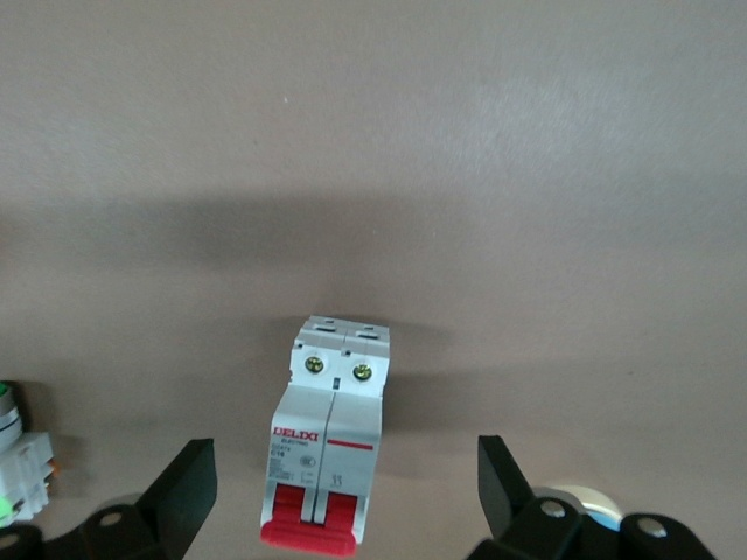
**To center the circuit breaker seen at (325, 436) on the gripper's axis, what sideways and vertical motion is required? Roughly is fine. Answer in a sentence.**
To face the circuit breaker seen at (325, 436) head-on, the hand should translate 0.01 m left and 0.01 m up.

